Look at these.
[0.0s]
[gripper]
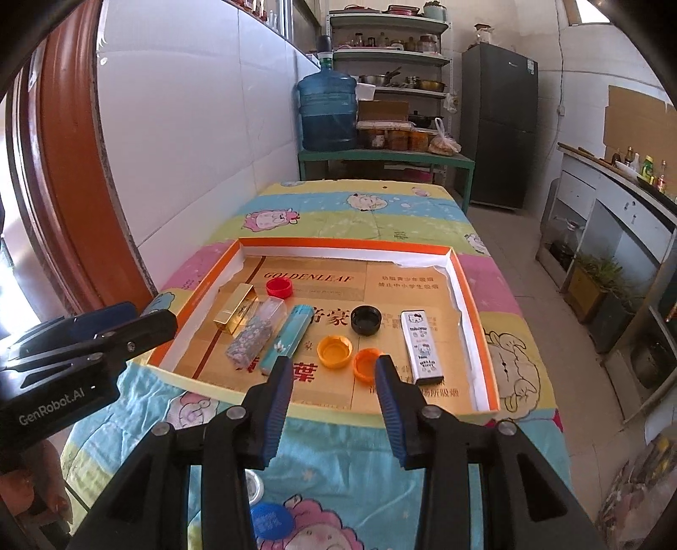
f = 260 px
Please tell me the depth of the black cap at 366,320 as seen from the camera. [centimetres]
around 25.5 centimeters

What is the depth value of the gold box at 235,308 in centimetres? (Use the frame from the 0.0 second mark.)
around 26.1 centimeters

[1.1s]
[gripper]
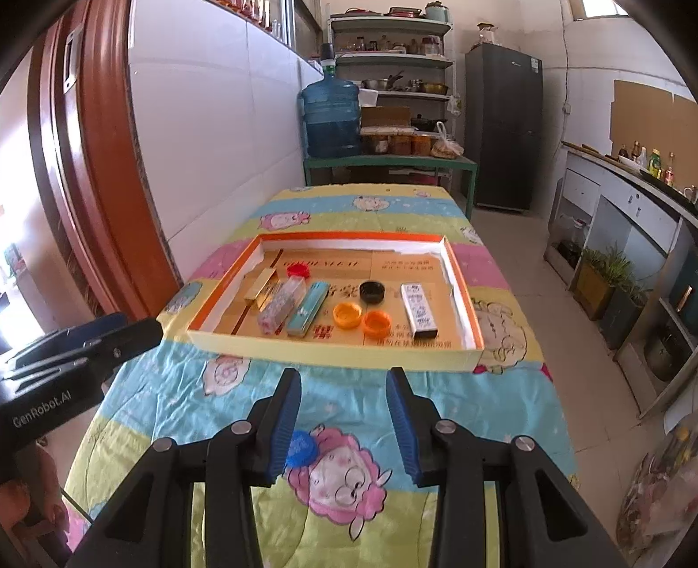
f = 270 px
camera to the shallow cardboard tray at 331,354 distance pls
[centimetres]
around 23.8 centimeters

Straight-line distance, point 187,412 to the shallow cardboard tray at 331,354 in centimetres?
around 15.4 centimeters

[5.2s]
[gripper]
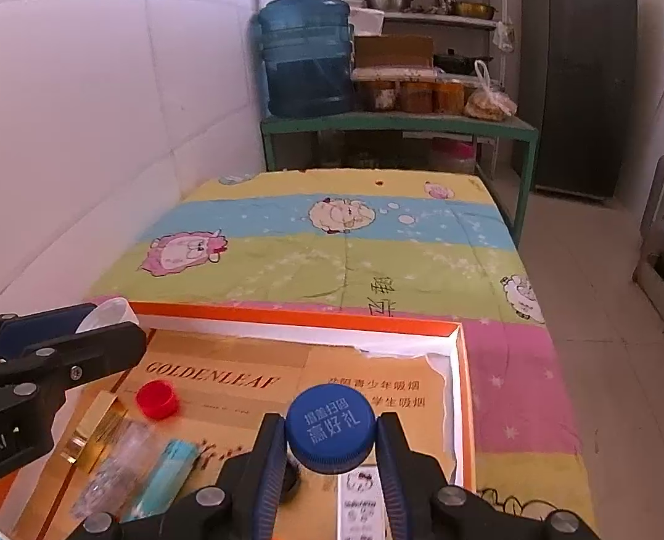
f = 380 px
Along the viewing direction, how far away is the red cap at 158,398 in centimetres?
around 23.8 centimeters

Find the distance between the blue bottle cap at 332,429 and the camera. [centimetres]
around 11.1 centimeters

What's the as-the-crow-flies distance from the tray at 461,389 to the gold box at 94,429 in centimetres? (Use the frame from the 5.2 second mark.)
around 25.1 centimeters

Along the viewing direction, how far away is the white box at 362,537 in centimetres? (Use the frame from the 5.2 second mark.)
around 15.6 centimeters

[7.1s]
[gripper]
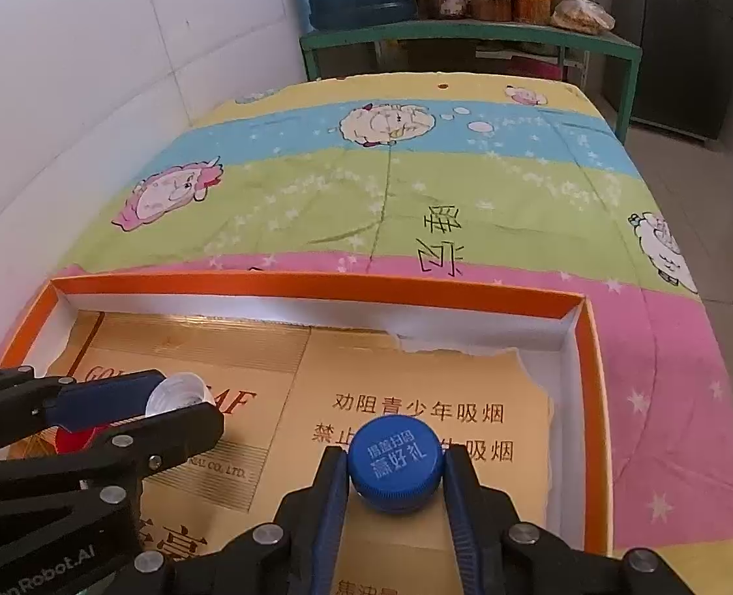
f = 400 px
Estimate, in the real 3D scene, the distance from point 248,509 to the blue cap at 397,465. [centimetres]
around 6.0 centimeters

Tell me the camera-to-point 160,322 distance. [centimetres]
around 19.8 centimeters

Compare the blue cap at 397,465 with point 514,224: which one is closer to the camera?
the blue cap at 397,465

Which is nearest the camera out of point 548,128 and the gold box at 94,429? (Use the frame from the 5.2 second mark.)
the gold box at 94,429

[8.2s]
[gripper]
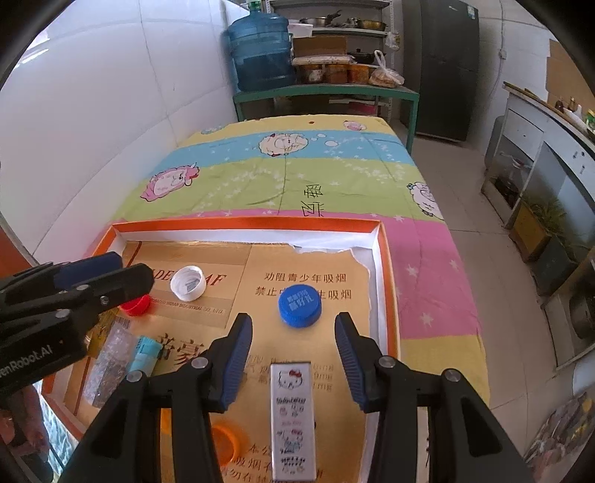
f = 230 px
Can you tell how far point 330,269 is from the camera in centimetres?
around 18.3 centimeters

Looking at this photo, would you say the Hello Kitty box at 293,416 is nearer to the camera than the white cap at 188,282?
yes

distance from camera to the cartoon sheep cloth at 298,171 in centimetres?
around 29.2 centimeters

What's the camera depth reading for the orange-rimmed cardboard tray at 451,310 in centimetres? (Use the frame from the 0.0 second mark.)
around 26.9 centimeters

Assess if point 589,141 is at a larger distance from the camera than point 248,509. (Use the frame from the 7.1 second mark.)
yes

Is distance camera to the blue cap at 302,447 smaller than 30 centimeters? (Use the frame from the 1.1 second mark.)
yes

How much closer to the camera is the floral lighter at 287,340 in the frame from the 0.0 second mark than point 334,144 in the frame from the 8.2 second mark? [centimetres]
11.0 centimeters

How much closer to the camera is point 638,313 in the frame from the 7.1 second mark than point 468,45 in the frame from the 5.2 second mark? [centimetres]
173.9 centimeters

